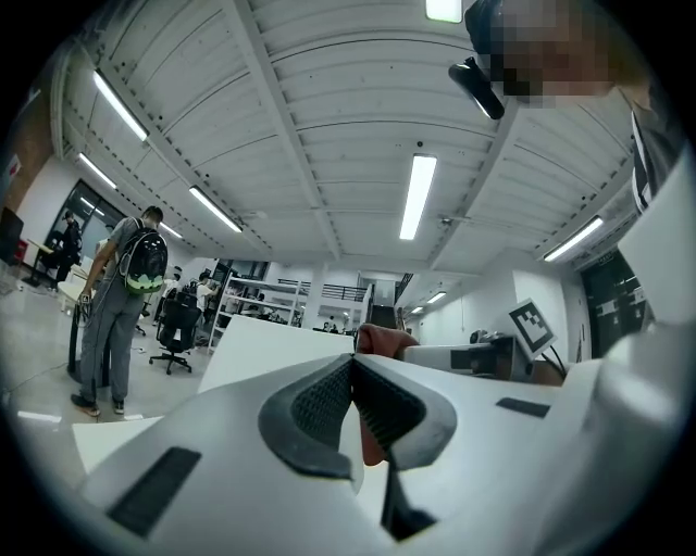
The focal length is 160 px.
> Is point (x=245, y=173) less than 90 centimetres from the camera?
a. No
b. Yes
a
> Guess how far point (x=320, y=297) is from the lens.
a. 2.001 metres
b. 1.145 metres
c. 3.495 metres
c
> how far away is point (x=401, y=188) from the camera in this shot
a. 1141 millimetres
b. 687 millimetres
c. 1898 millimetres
c
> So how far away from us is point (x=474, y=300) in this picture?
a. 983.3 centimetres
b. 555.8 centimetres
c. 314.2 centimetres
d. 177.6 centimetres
c
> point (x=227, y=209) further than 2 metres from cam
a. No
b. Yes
b
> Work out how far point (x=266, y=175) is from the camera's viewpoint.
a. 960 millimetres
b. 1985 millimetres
b
